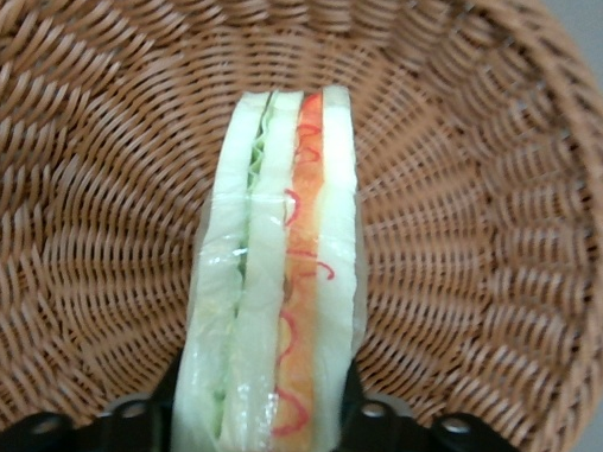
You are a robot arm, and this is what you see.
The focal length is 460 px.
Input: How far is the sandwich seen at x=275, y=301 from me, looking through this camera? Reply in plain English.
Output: Looks like 5 inches.
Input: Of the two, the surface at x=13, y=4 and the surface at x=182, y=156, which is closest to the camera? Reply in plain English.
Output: The surface at x=13, y=4.
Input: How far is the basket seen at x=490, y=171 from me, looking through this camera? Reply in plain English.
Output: Depth: 8 inches.
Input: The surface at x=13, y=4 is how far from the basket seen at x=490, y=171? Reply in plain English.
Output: I'd say 8 inches.
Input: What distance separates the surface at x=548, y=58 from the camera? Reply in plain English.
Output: 6 inches.
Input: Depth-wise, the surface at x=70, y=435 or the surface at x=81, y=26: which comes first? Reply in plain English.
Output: The surface at x=70, y=435, it seems.
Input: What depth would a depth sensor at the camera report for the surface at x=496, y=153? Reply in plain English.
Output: Close to 8 inches.
